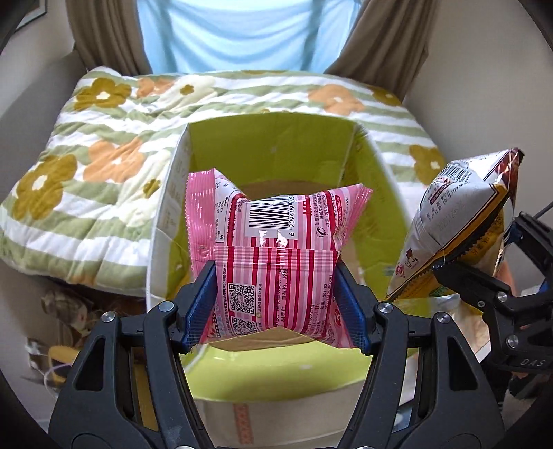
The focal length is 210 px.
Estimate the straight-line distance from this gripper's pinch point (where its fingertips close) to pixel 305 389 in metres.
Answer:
0.120

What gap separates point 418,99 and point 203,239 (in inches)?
59.38

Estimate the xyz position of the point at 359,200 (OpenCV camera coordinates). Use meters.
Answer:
(0.049, -0.008, 0.119)

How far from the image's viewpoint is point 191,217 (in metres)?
0.125

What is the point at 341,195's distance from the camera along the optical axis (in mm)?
118

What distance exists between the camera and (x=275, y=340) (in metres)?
0.238

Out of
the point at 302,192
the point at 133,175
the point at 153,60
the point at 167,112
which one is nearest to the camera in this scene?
the point at 302,192

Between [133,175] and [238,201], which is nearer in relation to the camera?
[238,201]

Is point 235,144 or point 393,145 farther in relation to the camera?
point 393,145

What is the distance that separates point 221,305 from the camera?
0.339 feet

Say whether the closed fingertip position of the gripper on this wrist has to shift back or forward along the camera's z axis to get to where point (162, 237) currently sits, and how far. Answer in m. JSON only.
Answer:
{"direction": "forward", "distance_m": 0.055}

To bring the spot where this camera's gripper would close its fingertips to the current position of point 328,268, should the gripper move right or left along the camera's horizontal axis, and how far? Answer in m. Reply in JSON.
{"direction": "right", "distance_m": 0.027}

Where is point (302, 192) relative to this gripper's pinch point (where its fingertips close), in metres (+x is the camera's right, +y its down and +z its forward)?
(0.044, -0.069, 0.227)

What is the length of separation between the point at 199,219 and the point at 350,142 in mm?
273

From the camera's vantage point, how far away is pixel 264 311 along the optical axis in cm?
10.1

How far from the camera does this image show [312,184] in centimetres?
36.7

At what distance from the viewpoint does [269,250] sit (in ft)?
0.349

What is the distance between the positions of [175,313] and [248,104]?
2.949ft

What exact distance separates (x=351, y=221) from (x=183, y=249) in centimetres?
19.1

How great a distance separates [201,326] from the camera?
78mm

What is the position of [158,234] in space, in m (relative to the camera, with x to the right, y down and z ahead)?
(-0.111, 0.020, 0.179)

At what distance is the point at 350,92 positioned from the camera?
37.87 inches

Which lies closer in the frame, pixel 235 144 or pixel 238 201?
pixel 238 201

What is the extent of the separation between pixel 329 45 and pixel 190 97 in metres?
0.905

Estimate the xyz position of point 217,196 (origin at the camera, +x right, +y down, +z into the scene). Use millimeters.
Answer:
(-35, -10, 124)

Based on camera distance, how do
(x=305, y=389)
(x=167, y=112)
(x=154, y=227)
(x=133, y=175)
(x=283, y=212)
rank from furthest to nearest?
(x=167, y=112)
(x=133, y=175)
(x=154, y=227)
(x=305, y=389)
(x=283, y=212)

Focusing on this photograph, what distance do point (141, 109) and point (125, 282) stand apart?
2.392ft
